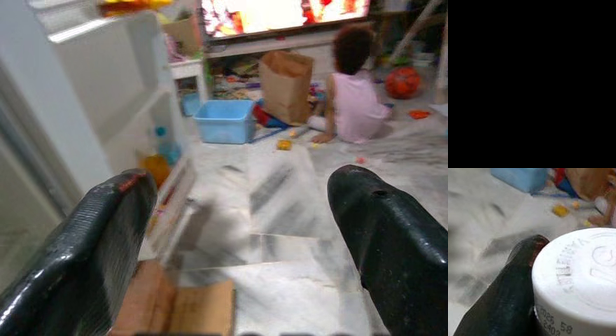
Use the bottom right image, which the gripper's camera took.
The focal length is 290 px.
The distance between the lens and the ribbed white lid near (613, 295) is 6 cm.
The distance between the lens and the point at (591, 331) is 6 cm.
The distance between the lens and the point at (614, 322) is 5 cm.
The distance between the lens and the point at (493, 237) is 124 cm.
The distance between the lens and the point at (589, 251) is 7 cm.
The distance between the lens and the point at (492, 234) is 125 cm.
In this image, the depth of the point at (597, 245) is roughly 7 cm.
